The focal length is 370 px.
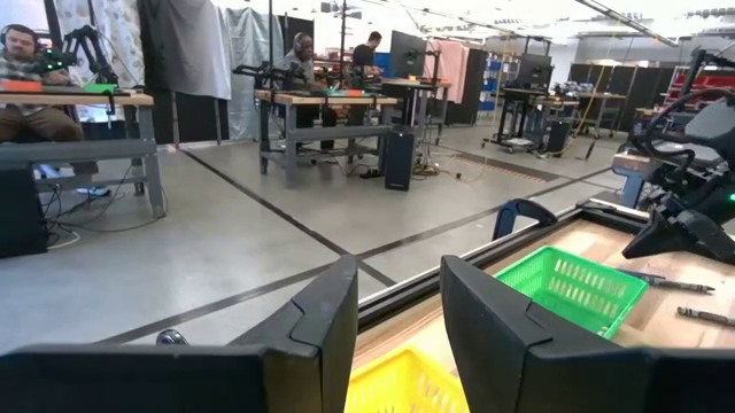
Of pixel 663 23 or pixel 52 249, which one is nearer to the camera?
pixel 52 249

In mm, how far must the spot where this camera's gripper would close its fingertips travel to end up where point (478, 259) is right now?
430

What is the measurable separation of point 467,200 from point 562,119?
8.905 ft

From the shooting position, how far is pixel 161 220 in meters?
2.663

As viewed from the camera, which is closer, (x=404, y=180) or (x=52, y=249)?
(x=52, y=249)

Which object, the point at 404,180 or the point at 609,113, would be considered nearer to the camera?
the point at 404,180

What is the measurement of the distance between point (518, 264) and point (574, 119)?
5869 mm

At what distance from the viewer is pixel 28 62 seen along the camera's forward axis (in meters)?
2.272

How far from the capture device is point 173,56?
13.612 feet

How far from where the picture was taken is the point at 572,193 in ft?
12.751

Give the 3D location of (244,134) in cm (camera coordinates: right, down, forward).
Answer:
(-181.8, -108.7, 536.8)

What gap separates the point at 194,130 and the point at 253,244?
3189mm

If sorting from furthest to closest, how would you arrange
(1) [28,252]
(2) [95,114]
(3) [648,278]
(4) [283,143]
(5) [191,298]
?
1. (4) [283,143]
2. (2) [95,114]
3. (1) [28,252]
4. (5) [191,298]
5. (3) [648,278]

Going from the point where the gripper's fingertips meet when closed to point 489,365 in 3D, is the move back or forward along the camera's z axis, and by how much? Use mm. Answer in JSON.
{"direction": "back", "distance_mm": 37}

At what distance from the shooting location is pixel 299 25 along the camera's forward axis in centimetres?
446.9

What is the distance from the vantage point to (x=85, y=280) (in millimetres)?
1909

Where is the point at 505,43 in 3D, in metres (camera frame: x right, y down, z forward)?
(1.978, -2.428, 5.372)

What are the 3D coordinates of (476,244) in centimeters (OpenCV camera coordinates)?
(76.1, 25.1, 266.8)

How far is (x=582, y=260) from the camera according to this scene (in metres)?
0.434

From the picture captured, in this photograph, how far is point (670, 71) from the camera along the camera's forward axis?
5108 millimetres

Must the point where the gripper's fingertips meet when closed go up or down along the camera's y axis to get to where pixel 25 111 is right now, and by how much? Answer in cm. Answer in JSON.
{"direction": "up", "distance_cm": 64.5}

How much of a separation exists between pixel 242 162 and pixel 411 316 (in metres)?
4.278

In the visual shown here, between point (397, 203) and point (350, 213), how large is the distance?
535 millimetres

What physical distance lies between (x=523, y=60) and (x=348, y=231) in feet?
12.877

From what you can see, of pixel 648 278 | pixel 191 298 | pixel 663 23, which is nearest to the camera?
pixel 648 278

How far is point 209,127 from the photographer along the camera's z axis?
5017 mm

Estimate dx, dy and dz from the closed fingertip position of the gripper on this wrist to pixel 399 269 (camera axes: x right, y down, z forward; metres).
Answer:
(0.167, 0.339, 2.150)
